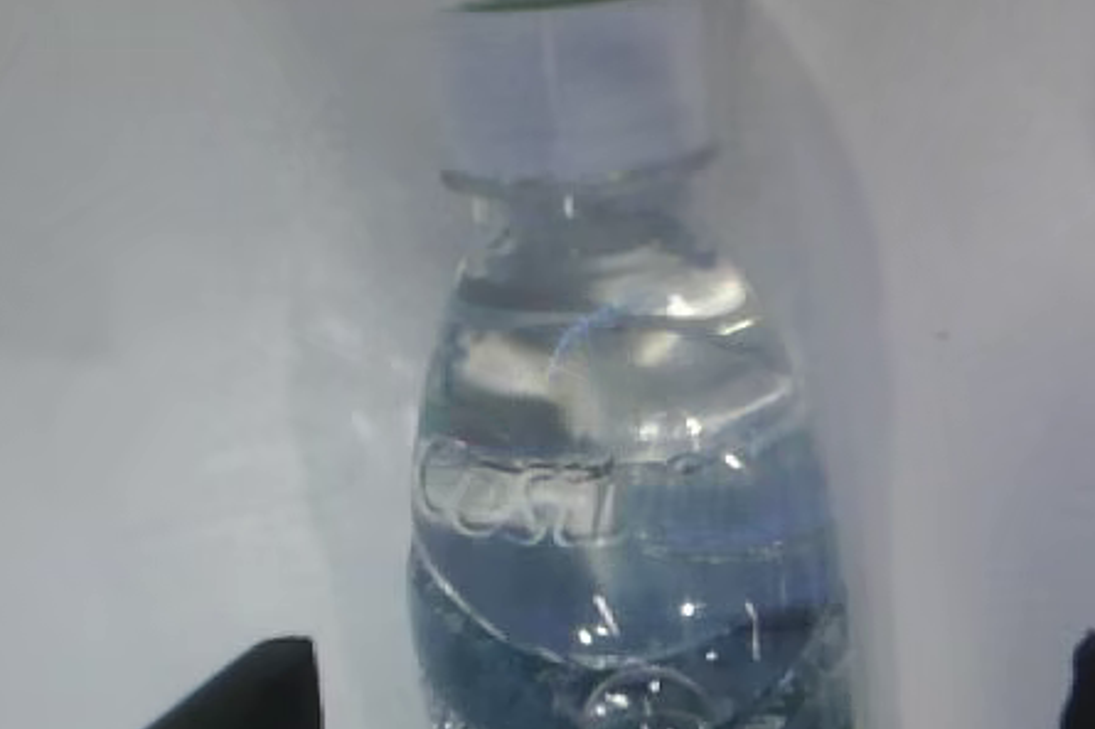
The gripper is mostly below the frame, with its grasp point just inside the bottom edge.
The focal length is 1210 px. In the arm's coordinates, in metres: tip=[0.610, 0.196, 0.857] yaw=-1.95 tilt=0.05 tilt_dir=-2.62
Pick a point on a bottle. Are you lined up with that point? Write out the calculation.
Bottle: at (631, 612)
Where the gripper would land: (680, 597)
Offset right in the picture ≈ -0.006 m
Offset up in the picture ≈ -0.001 m
Picture right, in the arm's axes = (cos(yaw), sin(yaw)) = (cos(-1.95), sin(-1.95)) = (-0.370, -0.929)
Picture up, in the arm's axes = (-sin(yaw), cos(yaw)) = (0.929, -0.370)
Move = offset right × picture right + offset up × picture up = -0.006 × (-0.370, -0.929) + (-0.001) × (0.929, -0.370) = (0.001, 0.006) m
Target = tip + move = (0.610, 0.196) + (0.001, 0.006) = (0.611, 0.202) m
Distance to move = √(0.001² + 0.006²) = 0.006 m
Lined up (within 0.02 m)? 0.006 < 0.02, so yes
